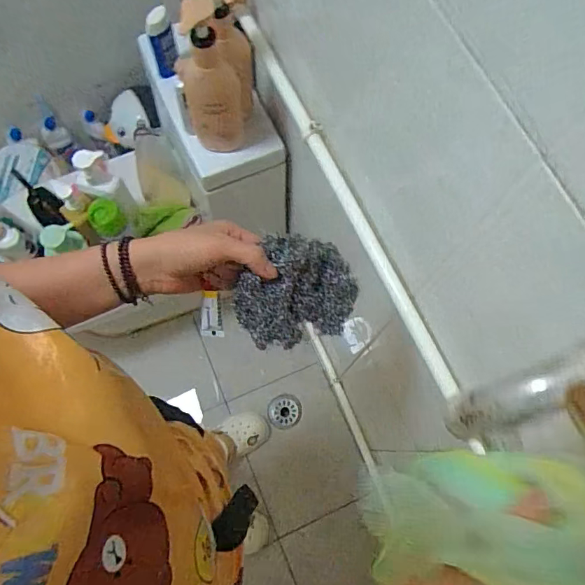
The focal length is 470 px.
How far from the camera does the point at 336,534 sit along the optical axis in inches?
49.27

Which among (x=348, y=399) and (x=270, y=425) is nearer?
(x=348, y=399)

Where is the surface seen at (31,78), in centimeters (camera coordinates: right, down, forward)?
(-68.1, -55.7, 121.8)

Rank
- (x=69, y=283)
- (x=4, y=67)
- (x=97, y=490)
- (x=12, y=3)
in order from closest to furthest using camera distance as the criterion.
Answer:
(x=97, y=490)
(x=69, y=283)
(x=12, y=3)
(x=4, y=67)

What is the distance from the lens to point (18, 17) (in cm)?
108.8

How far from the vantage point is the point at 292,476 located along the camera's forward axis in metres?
1.315

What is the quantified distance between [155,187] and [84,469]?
85.6 cm

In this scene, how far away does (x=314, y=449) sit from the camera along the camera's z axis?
1330 millimetres

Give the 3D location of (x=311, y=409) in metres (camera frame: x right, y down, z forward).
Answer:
(0.056, 0.342, 1.363)

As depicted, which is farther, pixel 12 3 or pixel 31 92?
pixel 31 92

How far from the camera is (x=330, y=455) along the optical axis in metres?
1.316

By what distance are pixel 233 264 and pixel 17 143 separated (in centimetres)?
119.8

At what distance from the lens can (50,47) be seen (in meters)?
1.162

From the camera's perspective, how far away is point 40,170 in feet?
4.128

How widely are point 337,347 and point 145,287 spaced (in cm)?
81.8

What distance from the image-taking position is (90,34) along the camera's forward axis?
1.136 m

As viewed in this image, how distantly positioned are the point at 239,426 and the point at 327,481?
0.942 feet

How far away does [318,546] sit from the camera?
1247 mm

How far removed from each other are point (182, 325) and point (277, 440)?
0.450 meters

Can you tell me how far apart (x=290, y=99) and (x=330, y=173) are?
127mm

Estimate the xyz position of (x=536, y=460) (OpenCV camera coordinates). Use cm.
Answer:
(11.7, 8.1, 22.5)

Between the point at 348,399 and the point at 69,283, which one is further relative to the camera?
the point at 348,399

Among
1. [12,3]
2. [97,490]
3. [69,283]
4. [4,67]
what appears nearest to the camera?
[97,490]
